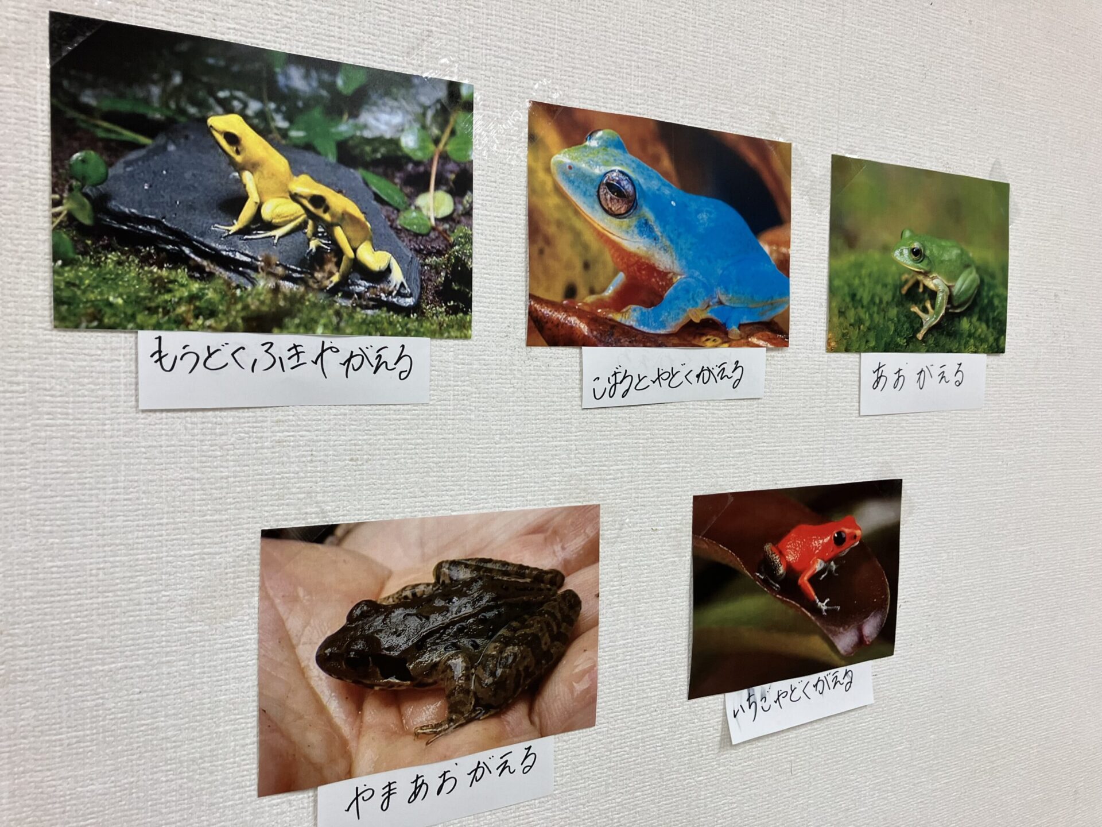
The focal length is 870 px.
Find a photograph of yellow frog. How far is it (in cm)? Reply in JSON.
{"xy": [255, 188], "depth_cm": 34.3}
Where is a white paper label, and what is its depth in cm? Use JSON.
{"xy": [276, 371], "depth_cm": 35.0}
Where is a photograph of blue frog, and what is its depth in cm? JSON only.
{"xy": [654, 233], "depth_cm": 41.2}
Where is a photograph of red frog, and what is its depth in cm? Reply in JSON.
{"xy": [792, 581], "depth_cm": 46.5}
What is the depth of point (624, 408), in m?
0.414
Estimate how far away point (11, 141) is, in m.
0.316
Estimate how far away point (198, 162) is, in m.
0.335
